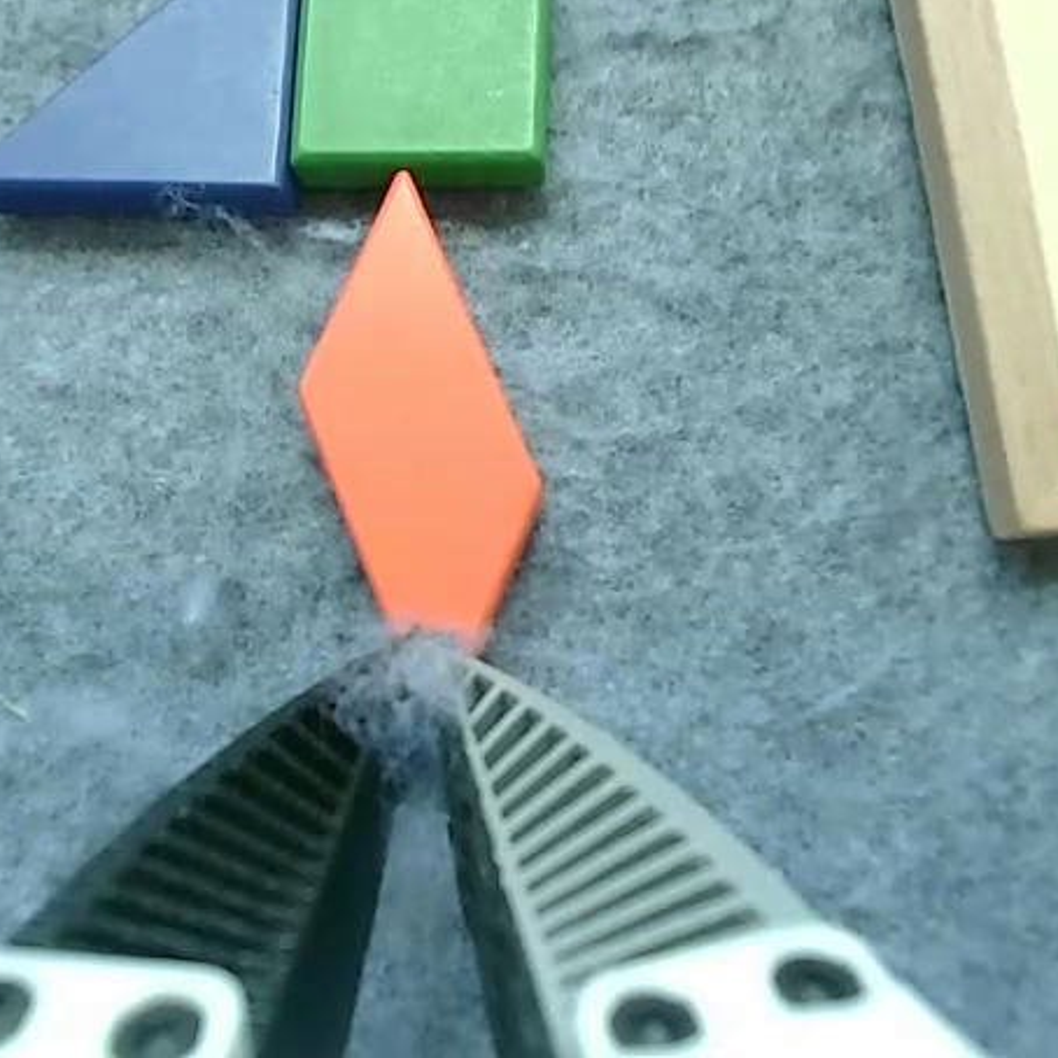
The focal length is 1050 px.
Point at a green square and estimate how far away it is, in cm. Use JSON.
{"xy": [425, 57], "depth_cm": 14.2}
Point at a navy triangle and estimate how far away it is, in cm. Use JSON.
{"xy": [180, 117], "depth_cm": 14.4}
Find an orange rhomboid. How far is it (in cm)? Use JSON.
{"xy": [420, 441], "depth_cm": 13.3}
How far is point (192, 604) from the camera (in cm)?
14.0
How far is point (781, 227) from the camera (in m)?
0.145
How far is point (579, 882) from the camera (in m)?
0.088
